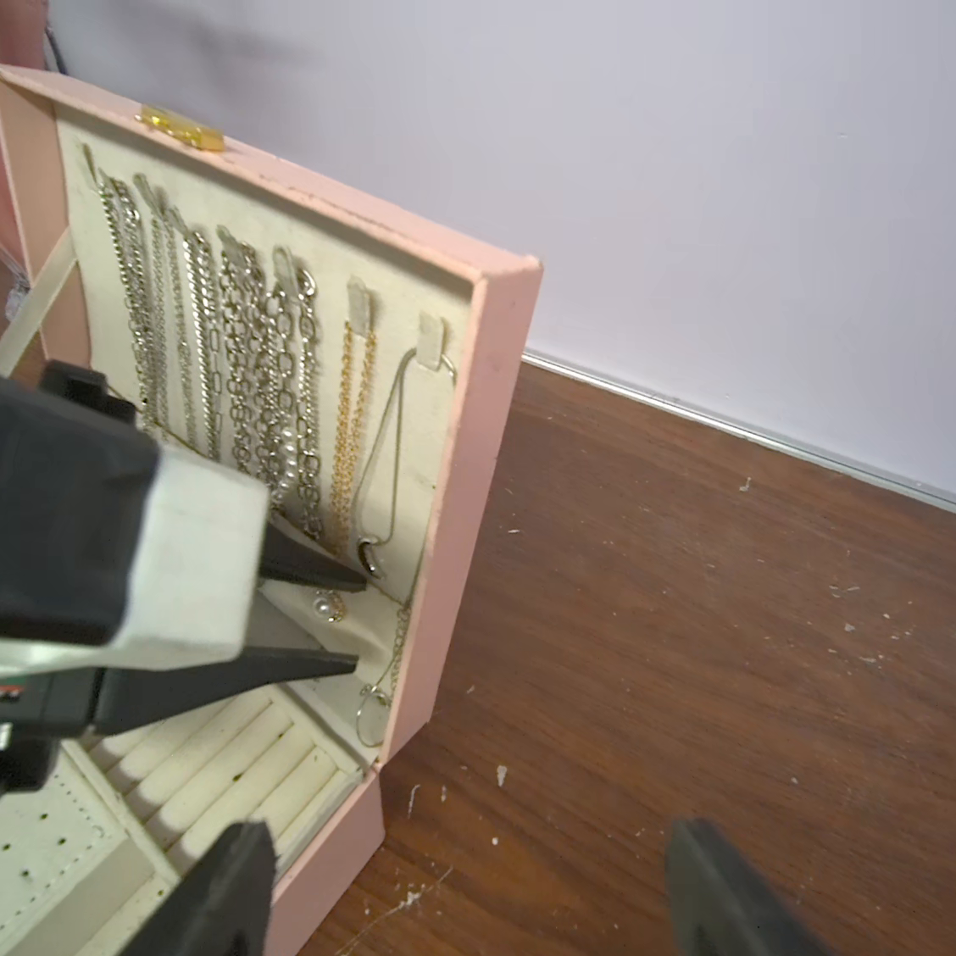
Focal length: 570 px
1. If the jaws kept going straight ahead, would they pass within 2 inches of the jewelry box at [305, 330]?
Nope
